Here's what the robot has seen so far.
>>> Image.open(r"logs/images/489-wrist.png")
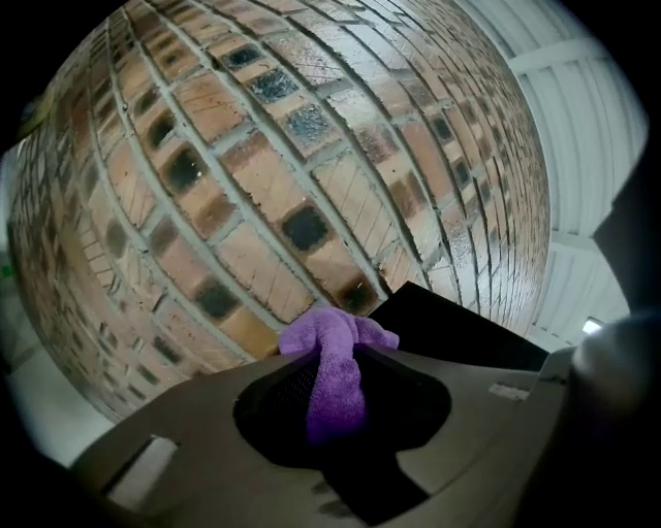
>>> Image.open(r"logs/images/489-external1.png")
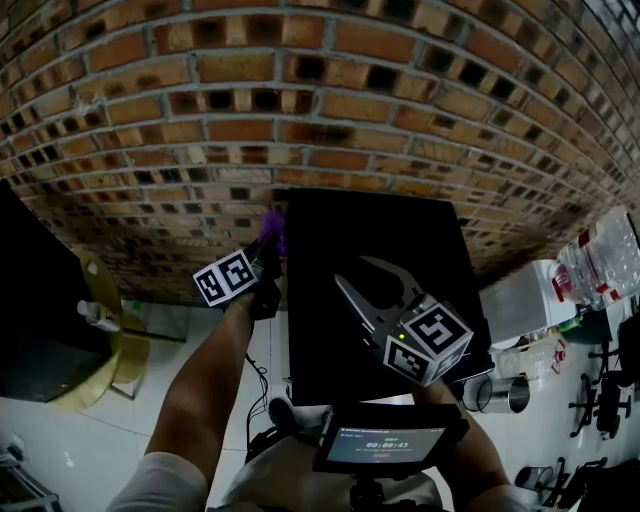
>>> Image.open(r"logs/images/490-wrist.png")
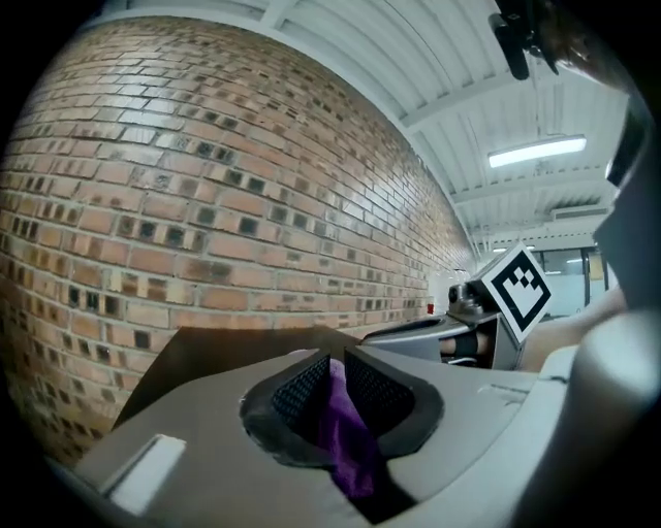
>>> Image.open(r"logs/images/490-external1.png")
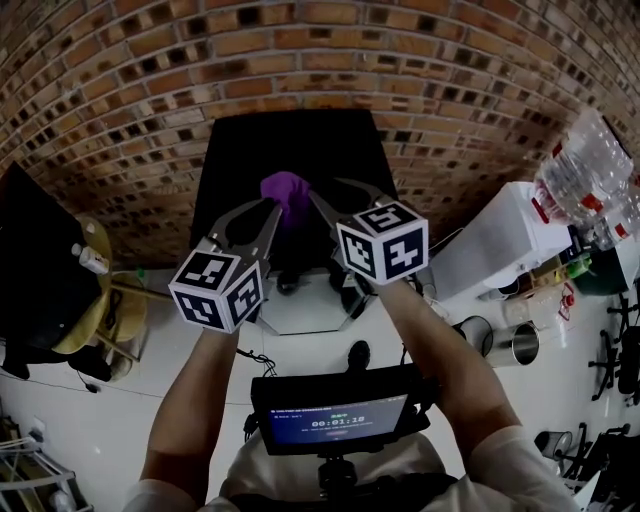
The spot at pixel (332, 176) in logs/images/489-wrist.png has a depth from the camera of 14.1 cm.
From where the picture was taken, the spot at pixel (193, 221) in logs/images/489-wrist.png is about 11.5 cm away.
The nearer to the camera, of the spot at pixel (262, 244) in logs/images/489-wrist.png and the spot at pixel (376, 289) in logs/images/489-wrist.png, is the spot at pixel (262, 244) in logs/images/489-wrist.png.
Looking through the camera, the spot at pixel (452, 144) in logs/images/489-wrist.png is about 16.6 cm away.
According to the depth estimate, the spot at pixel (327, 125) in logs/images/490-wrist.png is 54.0 cm from the camera.
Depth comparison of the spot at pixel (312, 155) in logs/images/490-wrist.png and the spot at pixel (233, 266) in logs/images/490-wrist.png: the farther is the spot at pixel (312, 155) in logs/images/490-wrist.png.
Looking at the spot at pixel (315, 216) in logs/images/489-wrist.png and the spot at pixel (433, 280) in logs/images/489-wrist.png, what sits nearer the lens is the spot at pixel (315, 216) in logs/images/489-wrist.png.
